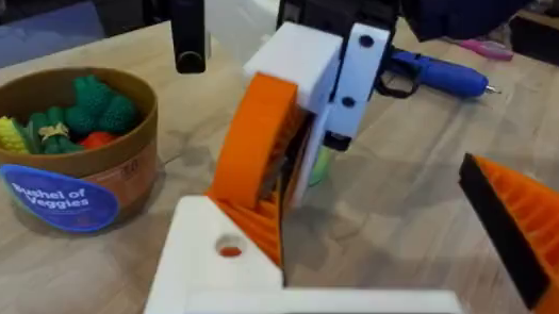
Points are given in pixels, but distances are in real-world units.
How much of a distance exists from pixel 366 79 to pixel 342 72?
0.54 inches

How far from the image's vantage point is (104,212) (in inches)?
12.81

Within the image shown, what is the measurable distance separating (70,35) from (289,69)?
161.6 cm

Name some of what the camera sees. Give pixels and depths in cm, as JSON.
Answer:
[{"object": "bucket", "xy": [66, 143], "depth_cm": 31.6}]

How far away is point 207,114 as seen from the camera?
511 millimetres

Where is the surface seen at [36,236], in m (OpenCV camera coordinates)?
(-0.207, 0.068, 0.333)

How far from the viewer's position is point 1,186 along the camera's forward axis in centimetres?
37.3

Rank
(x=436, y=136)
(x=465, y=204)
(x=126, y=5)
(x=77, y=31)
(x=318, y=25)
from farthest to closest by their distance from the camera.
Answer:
1. (x=126, y=5)
2. (x=77, y=31)
3. (x=436, y=136)
4. (x=465, y=204)
5. (x=318, y=25)

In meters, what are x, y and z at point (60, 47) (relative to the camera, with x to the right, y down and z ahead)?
(-0.829, -0.415, 1.464)

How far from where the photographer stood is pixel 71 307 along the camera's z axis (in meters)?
0.289

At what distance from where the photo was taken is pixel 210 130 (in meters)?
0.484

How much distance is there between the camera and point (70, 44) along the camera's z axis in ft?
4.911

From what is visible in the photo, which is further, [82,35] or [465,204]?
[82,35]

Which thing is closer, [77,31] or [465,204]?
[465,204]

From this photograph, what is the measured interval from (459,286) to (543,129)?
1.233 feet

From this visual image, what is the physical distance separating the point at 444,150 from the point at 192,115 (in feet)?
1.095

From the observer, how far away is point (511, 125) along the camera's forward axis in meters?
0.583

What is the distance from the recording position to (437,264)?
361 mm
